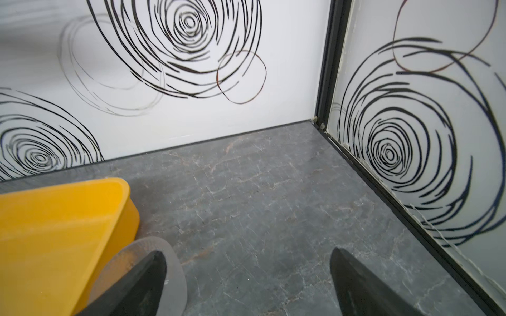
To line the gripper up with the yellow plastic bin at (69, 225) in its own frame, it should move 11.8 inches to the left and 5.8 inches down.
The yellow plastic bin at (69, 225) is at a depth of 11.9 inches.
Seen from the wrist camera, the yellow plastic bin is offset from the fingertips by 11.8 inches to the left.
